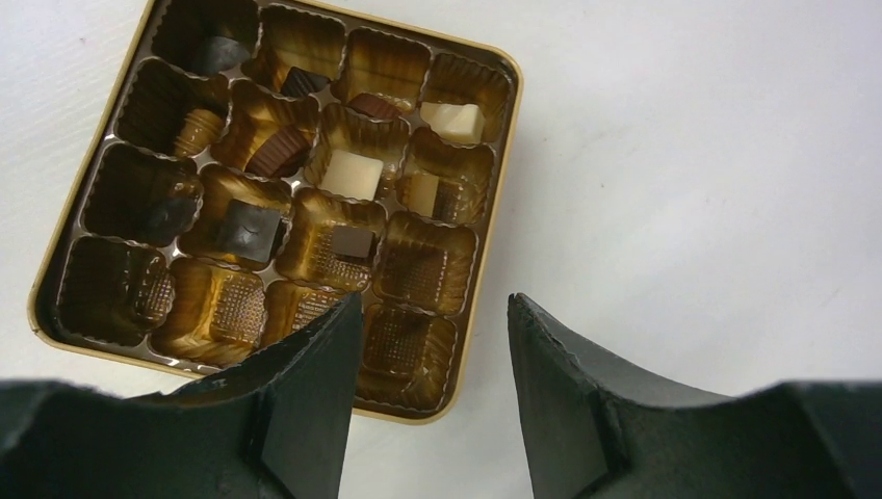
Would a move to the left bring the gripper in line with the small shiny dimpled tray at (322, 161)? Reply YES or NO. YES.
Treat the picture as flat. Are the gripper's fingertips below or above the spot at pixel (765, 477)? Above.
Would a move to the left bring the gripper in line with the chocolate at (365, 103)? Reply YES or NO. YES.
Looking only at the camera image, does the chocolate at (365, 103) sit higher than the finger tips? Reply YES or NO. YES.
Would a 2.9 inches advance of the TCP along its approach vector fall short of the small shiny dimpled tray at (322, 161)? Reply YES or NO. YES.
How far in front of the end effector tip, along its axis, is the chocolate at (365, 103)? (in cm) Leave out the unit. 12.6
